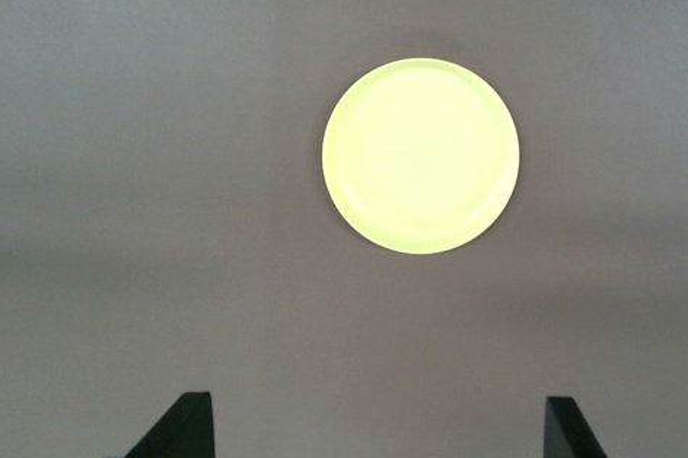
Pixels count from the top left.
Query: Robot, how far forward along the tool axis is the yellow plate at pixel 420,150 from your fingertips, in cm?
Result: Approximately 39.0 centimeters
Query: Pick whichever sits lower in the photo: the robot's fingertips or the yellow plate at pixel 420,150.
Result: The robot's fingertips
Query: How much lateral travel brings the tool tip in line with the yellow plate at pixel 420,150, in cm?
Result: 1.3 centimeters right
